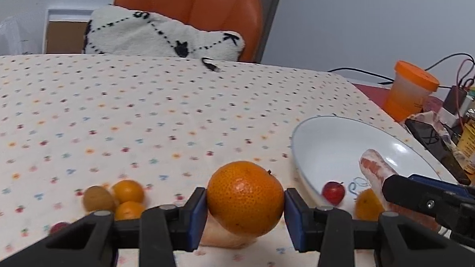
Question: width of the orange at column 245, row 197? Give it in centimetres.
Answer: 3.9

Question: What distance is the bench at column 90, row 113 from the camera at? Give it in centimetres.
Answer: 31.8

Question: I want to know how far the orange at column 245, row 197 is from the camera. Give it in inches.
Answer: 5.3

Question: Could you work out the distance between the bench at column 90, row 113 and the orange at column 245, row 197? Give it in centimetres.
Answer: 26.4

